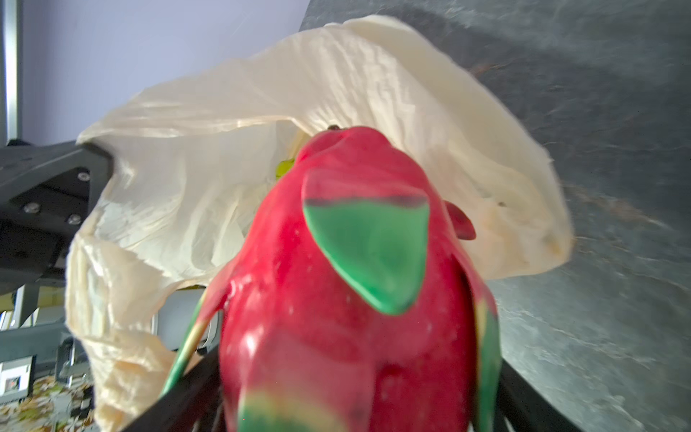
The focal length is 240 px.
line length the surface at column 575, row 165 to the surface at column 585, row 91: 5.5 cm.
range the surface at column 158, row 47 to the surface at column 616, row 62: 64.5 cm.
deeper of the surface at column 616, row 62 and the surface at column 519, row 406: The surface at column 616, row 62.
the surface at column 575, row 165 observed depth: 19.3 cm.
estimated depth of the surface at column 500, row 23: 24.0 cm.
the surface at column 585, row 91 vs the surface at column 158, row 47 closest: The surface at column 585, row 91.
